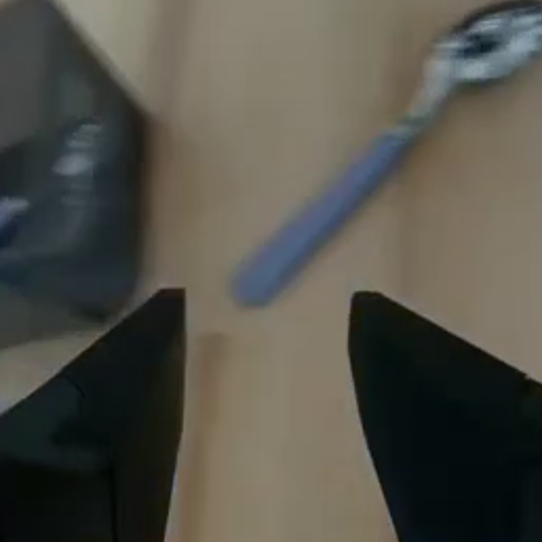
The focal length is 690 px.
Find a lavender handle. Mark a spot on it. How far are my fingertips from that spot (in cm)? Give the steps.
Where the fingertips would meet: at (279, 331), depth ≈ 11.0 cm
Lavender handle: at (268, 268), depth ≈ 27.2 cm
Ahead = object depth - fingertip depth = 27.2 - 11.0 = 16.2 cm
Right of the fingertips ≈ 1.1 cm
Down from the fingertips ≈ 0.4 cm
Total distance = √(ahead² + right² + down²) = √(16.2² + 1.1² + 0.4²) = 16.2 cm
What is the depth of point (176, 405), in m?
0.092
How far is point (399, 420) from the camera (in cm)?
8.4
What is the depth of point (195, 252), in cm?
30.2
